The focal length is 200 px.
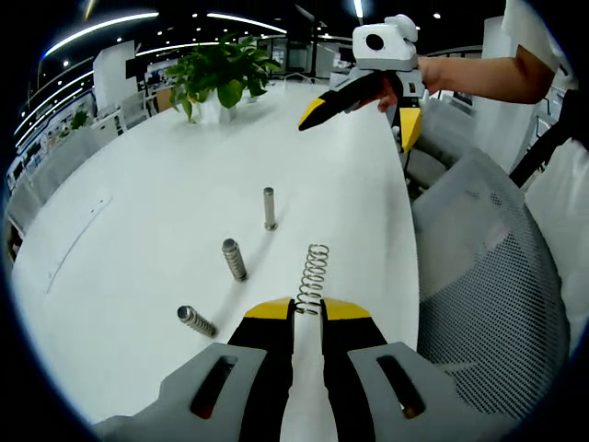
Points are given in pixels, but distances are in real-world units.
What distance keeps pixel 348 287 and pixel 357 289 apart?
1.1cm

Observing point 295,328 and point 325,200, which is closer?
point 295,328

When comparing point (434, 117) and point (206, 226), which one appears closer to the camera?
point (206, 226)

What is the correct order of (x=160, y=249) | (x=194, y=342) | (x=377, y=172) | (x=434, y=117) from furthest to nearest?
(x=434, y=117) > (x=377, y=172) > (x=160, y=249) > (x=194, y=342)

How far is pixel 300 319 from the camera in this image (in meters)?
0.17

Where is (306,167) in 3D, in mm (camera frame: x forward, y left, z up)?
(370, -8, 95)

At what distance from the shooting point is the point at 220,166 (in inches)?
14.00

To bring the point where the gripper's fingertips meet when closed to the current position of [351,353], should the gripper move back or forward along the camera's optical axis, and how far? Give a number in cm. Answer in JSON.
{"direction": "back", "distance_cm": 5.8}

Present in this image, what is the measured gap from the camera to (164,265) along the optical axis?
0.635ft

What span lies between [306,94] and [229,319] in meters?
1.17

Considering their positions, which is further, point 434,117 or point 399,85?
point 434,117

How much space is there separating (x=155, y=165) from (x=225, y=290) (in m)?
0.38

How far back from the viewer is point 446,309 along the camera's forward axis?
0.17 metres

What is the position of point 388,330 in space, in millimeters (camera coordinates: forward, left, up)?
(165, -90, -119)

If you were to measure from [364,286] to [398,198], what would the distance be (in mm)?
197

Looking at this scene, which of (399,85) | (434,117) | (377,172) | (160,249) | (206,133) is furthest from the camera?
(434,117)

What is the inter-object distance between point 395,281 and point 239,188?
0.27 meters

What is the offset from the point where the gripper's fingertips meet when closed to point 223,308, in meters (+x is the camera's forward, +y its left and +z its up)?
(0.056, 0.085, -0.036)

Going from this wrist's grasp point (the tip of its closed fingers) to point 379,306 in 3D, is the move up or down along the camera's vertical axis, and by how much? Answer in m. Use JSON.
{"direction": "down", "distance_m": 0.040}

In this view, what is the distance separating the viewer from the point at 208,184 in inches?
12.26

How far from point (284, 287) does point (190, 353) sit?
0.13 meters

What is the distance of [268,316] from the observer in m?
0.09

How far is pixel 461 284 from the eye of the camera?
6.62 inches

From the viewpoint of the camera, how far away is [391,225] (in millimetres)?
275

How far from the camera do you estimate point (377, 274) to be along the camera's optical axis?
0.701ft

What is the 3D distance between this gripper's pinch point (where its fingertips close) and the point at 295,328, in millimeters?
71

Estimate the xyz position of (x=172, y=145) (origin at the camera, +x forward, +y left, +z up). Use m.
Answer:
(0.437, 0.369, 0.201)
